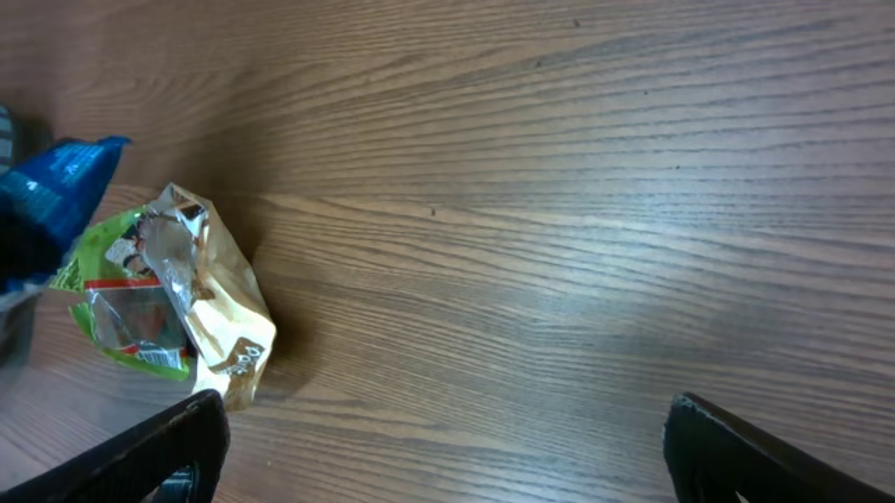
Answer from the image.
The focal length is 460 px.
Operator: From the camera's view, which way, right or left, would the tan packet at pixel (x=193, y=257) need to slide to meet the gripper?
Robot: Right
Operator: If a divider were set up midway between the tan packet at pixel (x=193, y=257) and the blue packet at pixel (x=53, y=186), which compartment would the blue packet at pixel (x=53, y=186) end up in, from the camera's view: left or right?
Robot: Left
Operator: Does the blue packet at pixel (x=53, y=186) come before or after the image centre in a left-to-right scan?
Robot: Before
